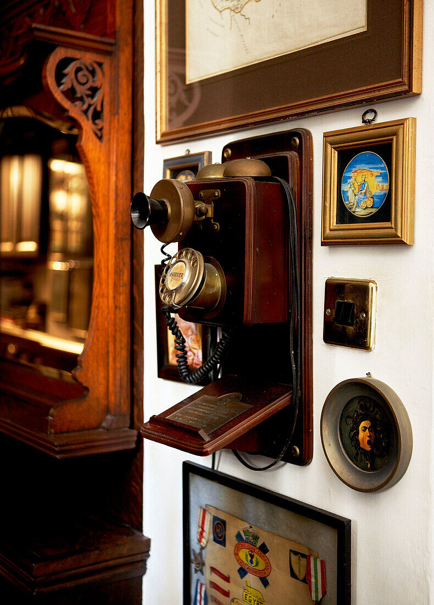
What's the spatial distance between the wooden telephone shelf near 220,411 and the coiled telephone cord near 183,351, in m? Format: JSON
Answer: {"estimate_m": 0.17}
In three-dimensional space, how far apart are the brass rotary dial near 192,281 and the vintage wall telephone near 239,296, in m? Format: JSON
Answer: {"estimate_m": 0.06}
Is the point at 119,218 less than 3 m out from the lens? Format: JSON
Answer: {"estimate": true}
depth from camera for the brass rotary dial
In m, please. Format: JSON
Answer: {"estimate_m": 1.20}
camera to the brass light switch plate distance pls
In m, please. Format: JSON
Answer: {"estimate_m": 1.20}
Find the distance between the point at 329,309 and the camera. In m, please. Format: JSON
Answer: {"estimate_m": 1.23}
